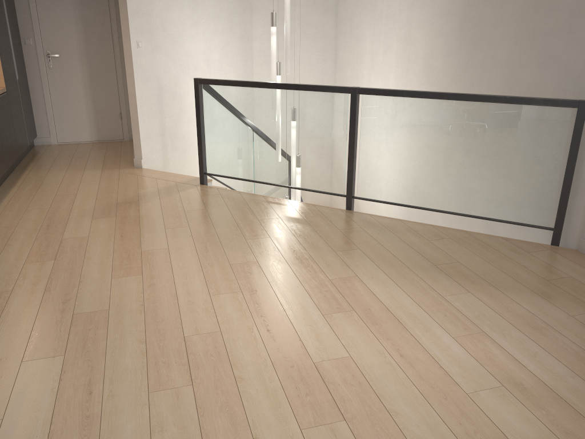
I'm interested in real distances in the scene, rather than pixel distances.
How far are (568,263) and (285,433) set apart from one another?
7.72 ft

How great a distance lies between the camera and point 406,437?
1.87 metres

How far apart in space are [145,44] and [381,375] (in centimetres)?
436

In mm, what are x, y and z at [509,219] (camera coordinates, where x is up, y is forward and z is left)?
(-2, 3676, -1577)

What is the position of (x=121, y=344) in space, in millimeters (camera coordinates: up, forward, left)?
(-596, 2407, 810)

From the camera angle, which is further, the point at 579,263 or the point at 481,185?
the point at 481,185

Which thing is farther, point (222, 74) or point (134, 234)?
point (222, 74)

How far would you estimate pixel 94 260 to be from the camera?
10.8ft

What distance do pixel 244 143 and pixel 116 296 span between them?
2132 mm

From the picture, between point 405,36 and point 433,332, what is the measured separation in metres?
3.87

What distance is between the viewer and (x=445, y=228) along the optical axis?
386 cm

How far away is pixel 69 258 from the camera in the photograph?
3324mm

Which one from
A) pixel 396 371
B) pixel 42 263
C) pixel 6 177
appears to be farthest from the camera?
pixel 6 177

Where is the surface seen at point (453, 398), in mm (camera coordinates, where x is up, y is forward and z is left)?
(-731, 2067, -658)

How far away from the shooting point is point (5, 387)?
211 cm

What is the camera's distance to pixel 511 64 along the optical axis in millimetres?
3942

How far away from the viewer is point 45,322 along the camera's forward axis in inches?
102

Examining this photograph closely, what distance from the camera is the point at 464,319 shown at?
2636mm

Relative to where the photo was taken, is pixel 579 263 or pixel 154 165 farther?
pixel 154 165

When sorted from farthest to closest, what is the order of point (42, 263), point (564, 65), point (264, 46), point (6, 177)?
point (264, 46) > point (6, 177) > point (564, 65) > point (42, 263)

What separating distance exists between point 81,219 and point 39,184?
1.25m

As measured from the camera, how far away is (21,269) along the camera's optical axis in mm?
3160

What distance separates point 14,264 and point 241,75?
14.4 ft
